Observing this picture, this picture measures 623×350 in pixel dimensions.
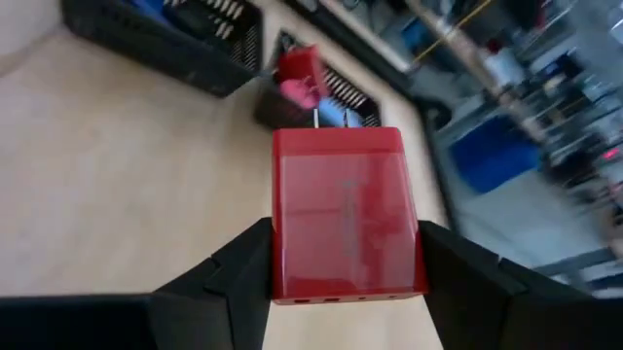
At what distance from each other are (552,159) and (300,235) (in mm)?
6388

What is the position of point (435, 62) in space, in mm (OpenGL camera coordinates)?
(1074, 1006, -2745)

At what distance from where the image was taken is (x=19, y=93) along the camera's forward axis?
184mm

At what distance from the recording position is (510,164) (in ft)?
9.210

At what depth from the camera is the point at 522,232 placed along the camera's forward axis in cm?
333.9

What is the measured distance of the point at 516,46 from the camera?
344.4cm

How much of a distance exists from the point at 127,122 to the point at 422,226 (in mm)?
212

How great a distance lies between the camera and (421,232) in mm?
93

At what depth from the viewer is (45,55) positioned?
205mm

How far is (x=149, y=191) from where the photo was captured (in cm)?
20.6

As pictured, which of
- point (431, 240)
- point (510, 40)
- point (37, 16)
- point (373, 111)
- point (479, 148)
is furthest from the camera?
point (510, 40)

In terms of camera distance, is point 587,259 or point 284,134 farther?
point 587,259

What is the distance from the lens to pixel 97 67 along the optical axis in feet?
0.740

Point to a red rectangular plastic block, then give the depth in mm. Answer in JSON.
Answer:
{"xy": [346, 213], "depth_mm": 93}

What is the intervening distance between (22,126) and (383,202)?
0.207 meters

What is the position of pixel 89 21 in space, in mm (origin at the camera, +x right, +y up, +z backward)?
(-159, 110, -219)

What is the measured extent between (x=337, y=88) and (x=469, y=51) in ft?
7.558

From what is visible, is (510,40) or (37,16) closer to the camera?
(37,16)
